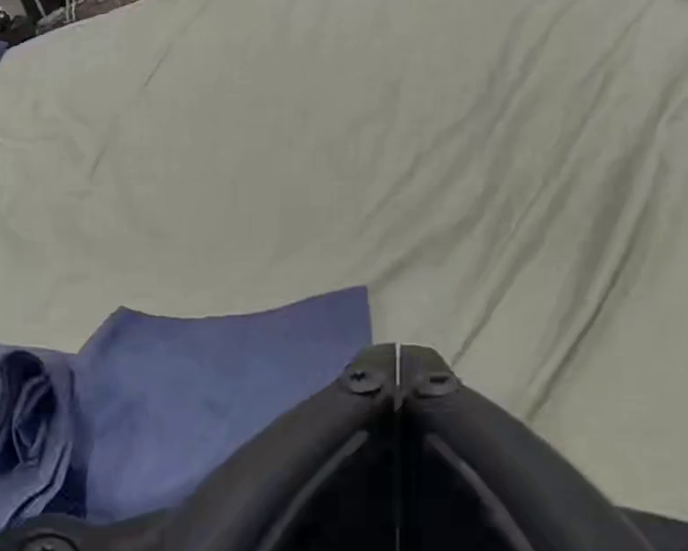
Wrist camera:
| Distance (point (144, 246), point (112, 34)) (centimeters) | 70.2 |
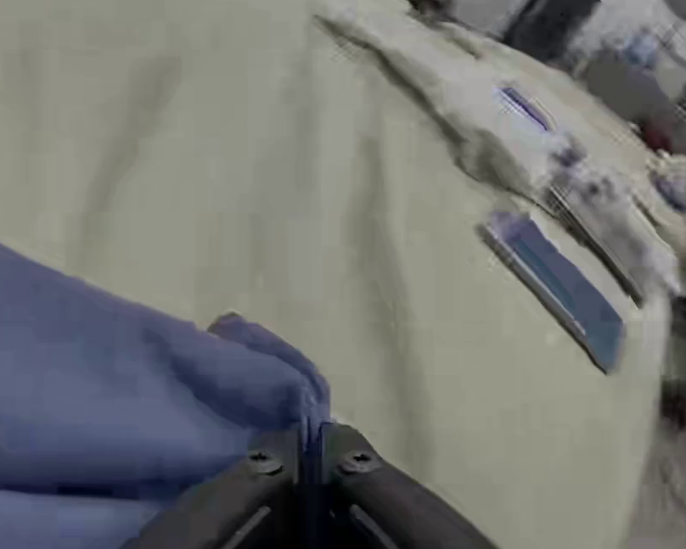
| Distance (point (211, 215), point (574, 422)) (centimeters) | 23.9 |
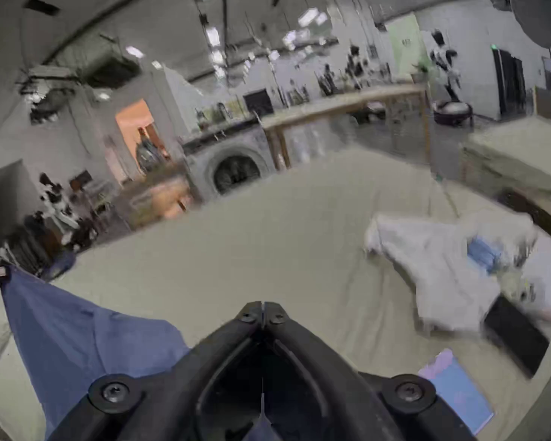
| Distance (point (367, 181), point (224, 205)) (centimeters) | 58.0 |
